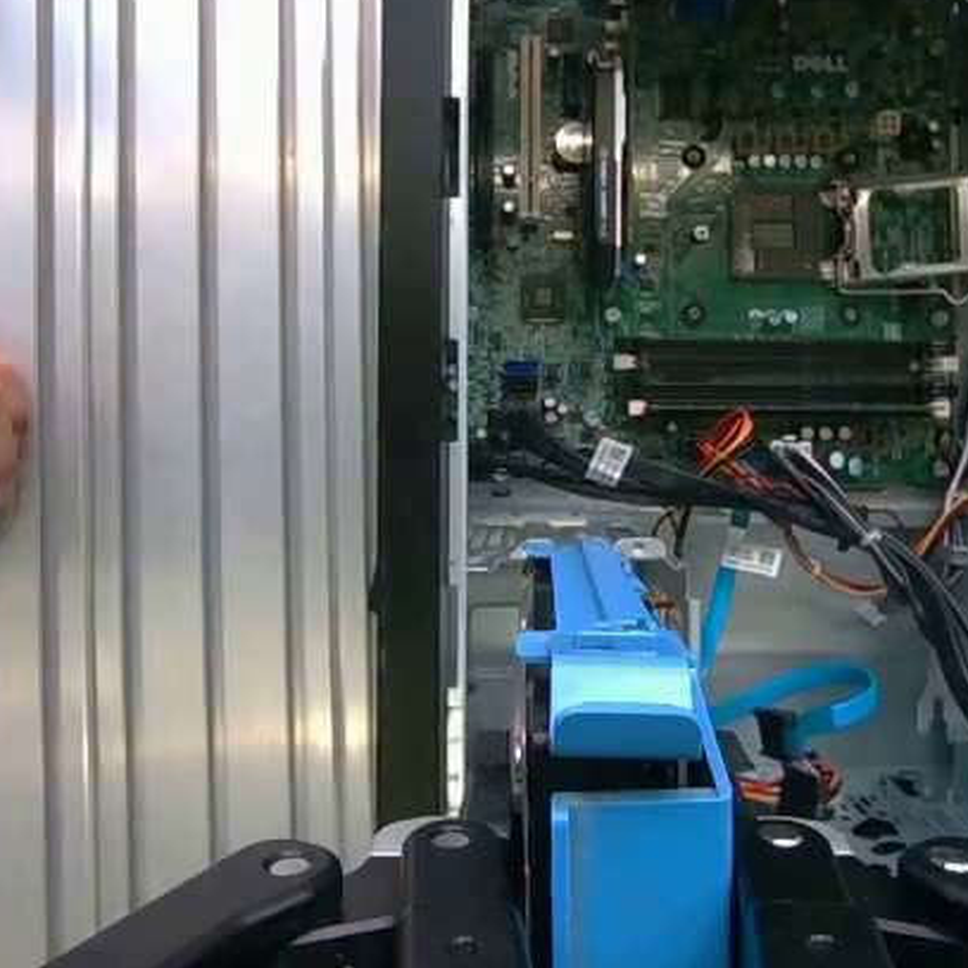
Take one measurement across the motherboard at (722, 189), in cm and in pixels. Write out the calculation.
Actual size ≈ 19.9 cm
Endpoints: (714, 419), (729, 8)
Apparent size = sqrt((729 - 714)^2 + (419 - 8)^2) = 411 px
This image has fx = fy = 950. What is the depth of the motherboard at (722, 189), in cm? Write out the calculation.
Distance = focal length * actual size / apparent size = 950 * 19.9 / 411 = 46.0 cm
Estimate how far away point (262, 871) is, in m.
0.104
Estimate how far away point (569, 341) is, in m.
0.446
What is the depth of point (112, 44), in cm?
46.0
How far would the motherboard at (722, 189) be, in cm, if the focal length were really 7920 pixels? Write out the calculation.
Distance = focal length * actual size / apparent size = 7920 * 19.9 / 411 = 383.5 cm
